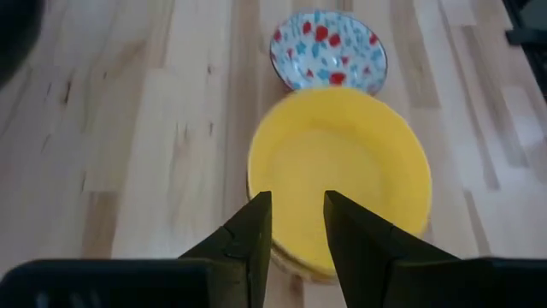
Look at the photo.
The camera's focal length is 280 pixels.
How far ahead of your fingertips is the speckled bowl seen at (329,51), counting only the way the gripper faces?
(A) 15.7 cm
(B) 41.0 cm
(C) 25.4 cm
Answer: (C) 25.4 cm
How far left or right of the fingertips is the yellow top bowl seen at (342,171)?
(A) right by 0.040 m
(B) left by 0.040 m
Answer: (A) right by 0.040 m
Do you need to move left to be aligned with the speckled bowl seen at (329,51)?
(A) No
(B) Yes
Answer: (A) No
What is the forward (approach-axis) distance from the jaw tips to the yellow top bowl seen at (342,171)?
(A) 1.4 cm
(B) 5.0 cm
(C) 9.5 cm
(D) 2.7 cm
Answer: (C) 9.5 cm
